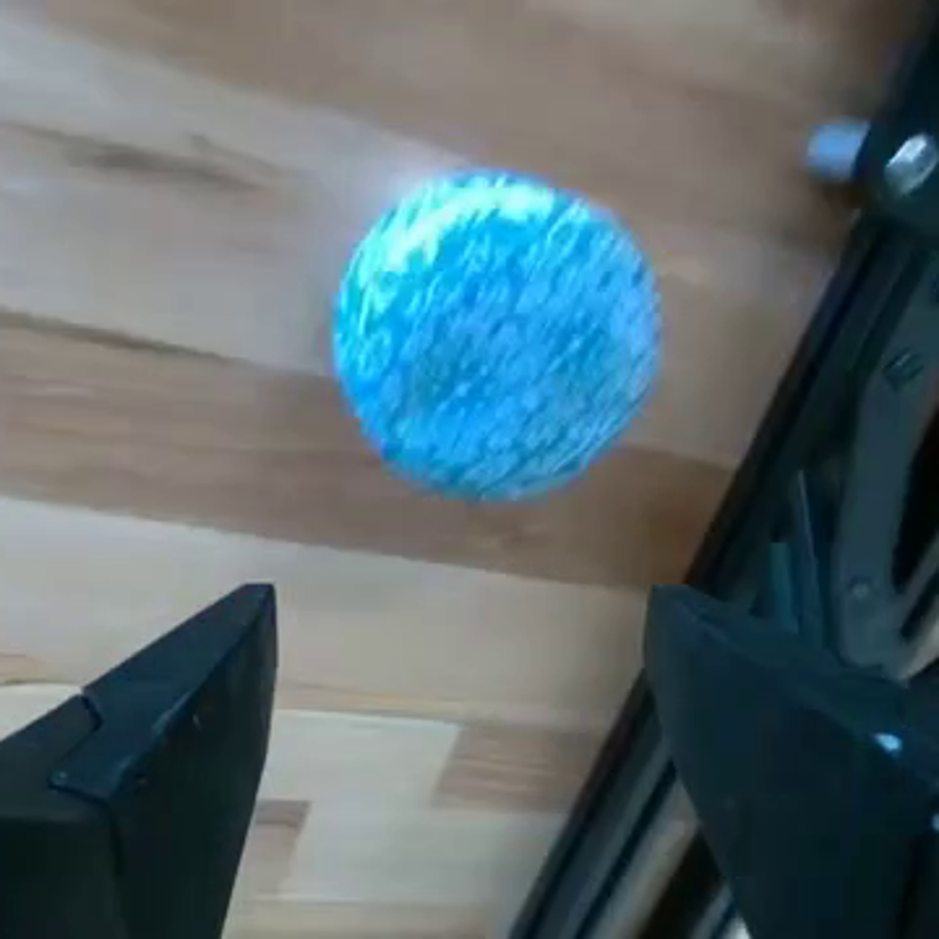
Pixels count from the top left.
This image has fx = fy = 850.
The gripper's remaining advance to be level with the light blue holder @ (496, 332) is 6.1 cm.
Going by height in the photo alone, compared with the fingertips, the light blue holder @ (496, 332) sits higher.
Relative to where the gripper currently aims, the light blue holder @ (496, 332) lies 0.8 cm to the right and 2.5 cm up.
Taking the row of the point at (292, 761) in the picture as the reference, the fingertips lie above it.
